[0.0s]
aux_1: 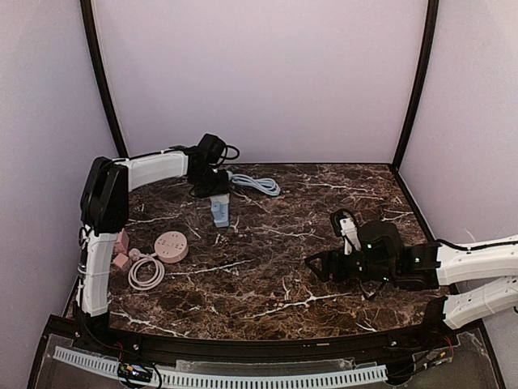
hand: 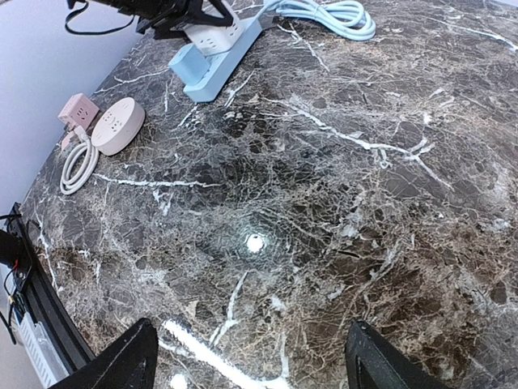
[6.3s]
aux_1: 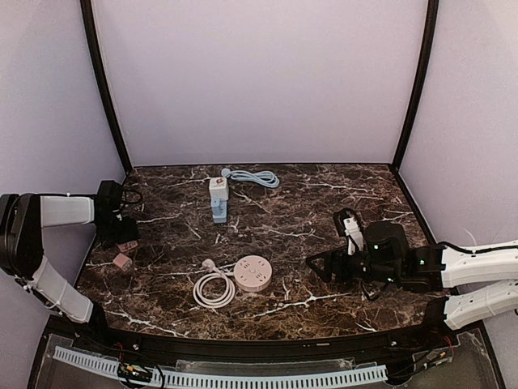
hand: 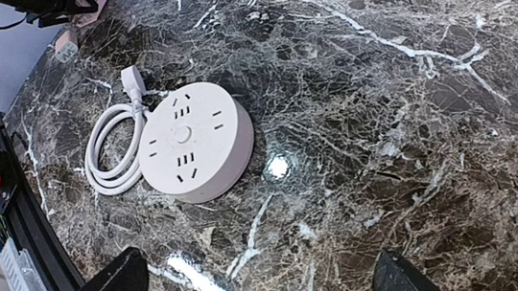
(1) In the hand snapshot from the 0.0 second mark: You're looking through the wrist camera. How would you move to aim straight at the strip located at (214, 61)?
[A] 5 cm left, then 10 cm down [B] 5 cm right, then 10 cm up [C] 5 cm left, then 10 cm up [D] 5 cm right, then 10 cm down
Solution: [C] 5 cm left, then 10 cm up
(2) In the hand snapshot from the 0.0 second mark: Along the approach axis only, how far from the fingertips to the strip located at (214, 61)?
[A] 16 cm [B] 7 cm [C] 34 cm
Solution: [C] 34 cm
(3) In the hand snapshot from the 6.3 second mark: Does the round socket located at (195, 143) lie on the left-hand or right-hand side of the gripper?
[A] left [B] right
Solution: [A] left
